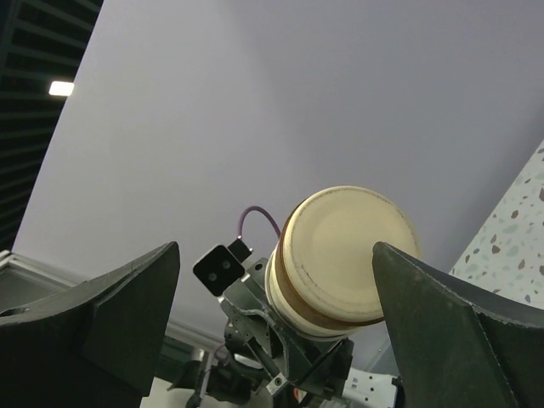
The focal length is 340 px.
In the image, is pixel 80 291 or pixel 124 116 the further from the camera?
pixel 124 116

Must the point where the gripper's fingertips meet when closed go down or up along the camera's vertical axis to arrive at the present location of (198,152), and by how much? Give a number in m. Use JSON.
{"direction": "up", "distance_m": 0.137}

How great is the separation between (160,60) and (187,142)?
0.538 feet

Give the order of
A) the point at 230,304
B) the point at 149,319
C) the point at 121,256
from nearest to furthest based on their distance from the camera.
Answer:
the point at 149,319, the point at 230,304, the point at 121,256

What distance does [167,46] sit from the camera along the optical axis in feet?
2.112

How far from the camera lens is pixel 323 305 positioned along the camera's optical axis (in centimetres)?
13.9

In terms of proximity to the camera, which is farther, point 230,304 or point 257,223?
point 257,223

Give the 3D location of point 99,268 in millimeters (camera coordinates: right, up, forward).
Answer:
(-417, -137, 770)

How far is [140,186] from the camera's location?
720 mm

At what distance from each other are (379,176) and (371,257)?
63.1 centimetres

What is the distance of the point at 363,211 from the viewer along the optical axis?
0.154 meters

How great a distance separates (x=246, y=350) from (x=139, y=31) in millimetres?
609

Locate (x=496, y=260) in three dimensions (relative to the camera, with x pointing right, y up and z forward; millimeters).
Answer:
(445, -105, 675)

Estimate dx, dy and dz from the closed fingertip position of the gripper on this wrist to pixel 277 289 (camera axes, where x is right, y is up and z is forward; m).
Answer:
(0.001, -0.025, 0.029)

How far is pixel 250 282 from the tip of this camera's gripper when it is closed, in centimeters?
15.8

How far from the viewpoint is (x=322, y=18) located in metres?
0.644

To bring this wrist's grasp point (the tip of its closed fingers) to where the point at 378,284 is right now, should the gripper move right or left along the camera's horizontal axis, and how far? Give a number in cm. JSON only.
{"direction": "right", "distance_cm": 4.3}

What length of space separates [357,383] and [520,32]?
2.475 ft

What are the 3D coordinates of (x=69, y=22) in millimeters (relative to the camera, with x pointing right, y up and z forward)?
(-1396, 1244, 2202)

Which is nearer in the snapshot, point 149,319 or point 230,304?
point 149,319

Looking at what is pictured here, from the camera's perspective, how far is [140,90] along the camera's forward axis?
66.4 cm

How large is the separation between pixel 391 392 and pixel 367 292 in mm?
507

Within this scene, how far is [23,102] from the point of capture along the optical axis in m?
2.197

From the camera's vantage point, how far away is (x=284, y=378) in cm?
25.4

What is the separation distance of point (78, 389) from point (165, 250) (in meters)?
0.061

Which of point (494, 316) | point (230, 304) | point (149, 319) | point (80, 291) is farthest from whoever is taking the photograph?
point (230, 304)

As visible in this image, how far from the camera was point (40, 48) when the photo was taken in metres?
2.090
